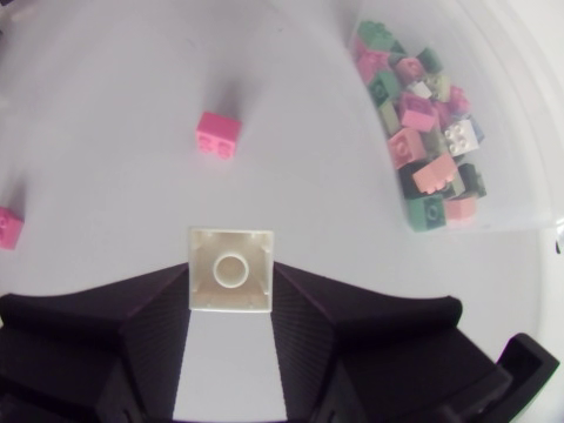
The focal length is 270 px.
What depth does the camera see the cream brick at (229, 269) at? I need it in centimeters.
Roughly 10 centimeters.
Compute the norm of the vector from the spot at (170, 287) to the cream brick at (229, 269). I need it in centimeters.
Roughly 3 centimeters.
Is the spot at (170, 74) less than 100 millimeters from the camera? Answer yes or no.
No.
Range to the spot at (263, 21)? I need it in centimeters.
Roughly 26 centimeters.
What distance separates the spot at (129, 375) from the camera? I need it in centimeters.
Roughly 4 centimeters.
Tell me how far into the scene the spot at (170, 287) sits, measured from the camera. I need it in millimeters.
Roughly 70 millimeters.
